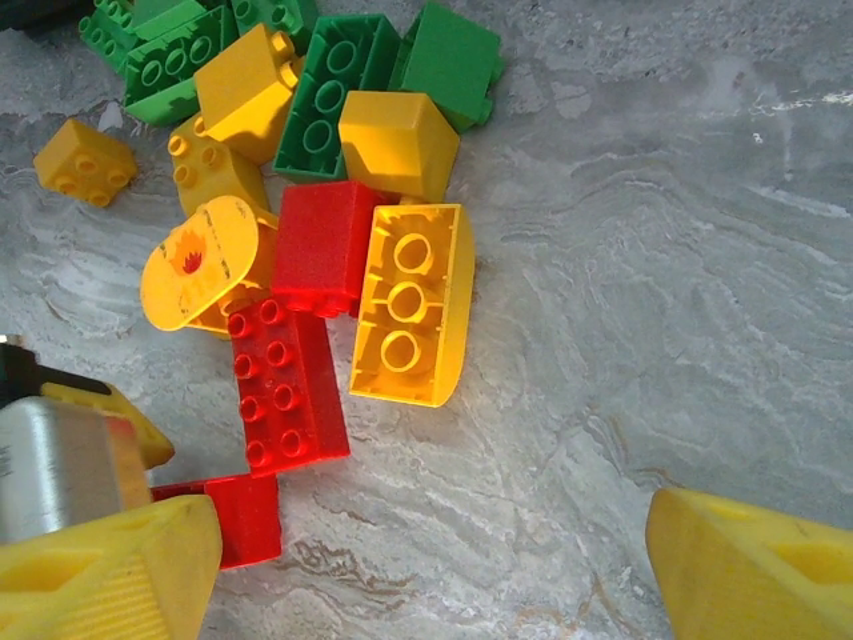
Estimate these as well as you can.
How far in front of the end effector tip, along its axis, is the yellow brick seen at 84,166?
19.3 cm
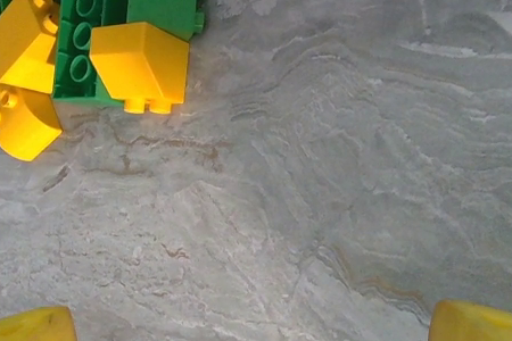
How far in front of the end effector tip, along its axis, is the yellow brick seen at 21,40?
15.5 cm
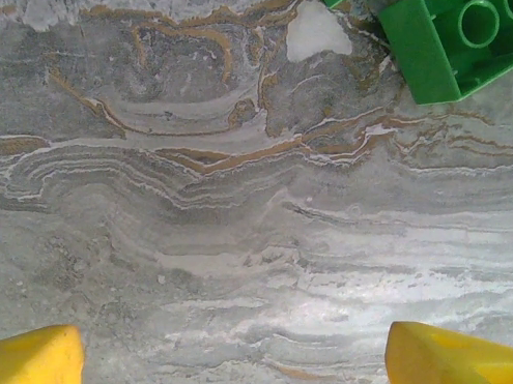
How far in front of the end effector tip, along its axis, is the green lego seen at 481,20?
5.7 cm
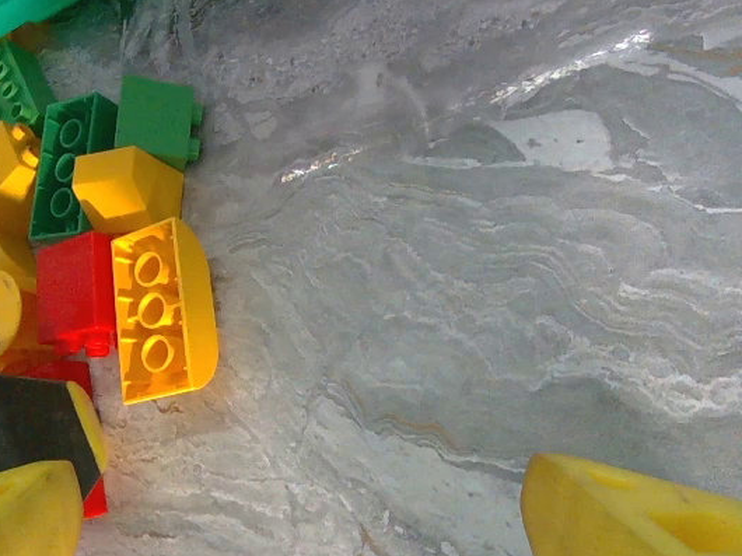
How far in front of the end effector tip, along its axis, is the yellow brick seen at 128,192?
13.5 cm
